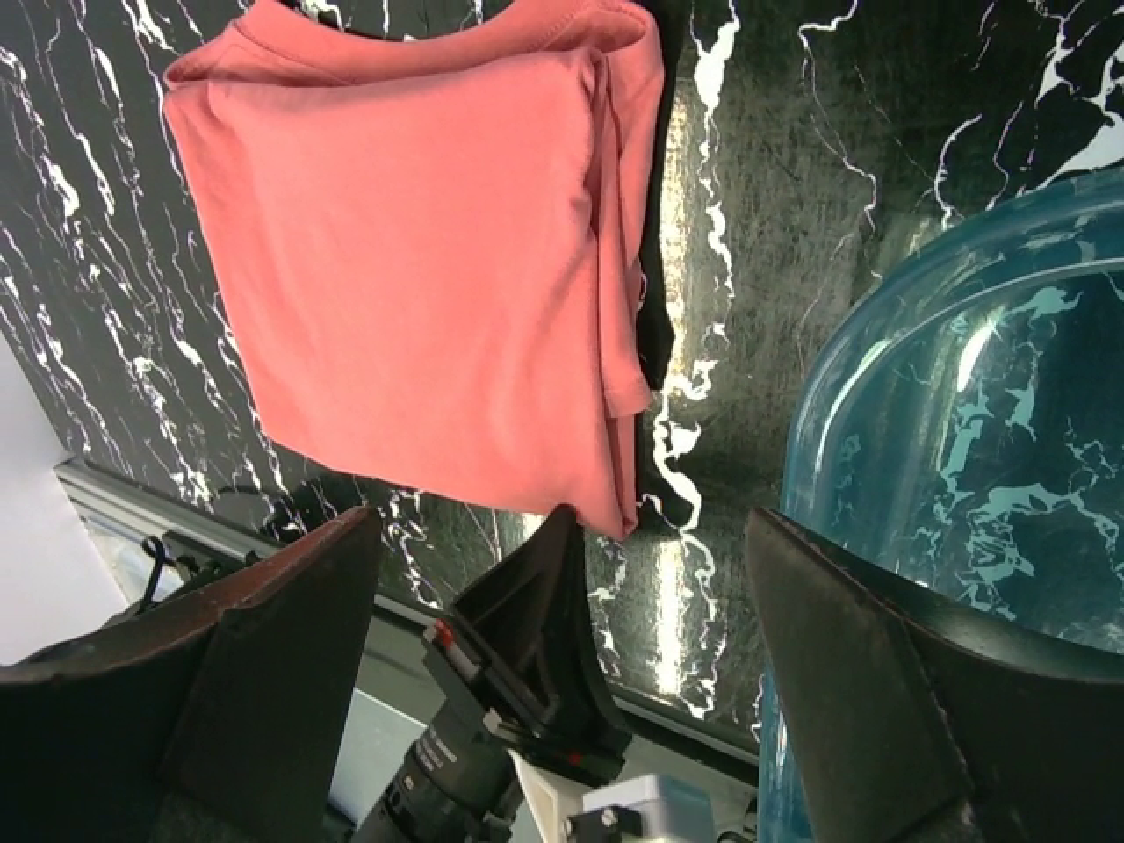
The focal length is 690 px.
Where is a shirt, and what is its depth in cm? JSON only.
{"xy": [424, 264], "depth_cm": 31.1}
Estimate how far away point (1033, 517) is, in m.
0.260
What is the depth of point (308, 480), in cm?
51.6
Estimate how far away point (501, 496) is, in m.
0.375
